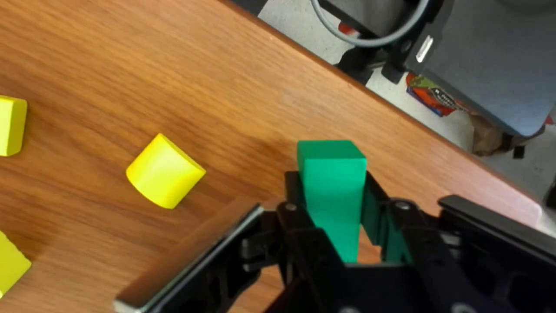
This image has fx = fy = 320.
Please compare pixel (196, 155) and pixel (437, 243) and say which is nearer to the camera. Pixel (437, 243)
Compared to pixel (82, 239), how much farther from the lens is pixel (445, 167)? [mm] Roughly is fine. 48 mm
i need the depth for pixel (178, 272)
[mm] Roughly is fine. 89 mm
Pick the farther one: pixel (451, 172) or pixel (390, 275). Pixel (451, 172)
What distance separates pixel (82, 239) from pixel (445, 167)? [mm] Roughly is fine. 267 mm
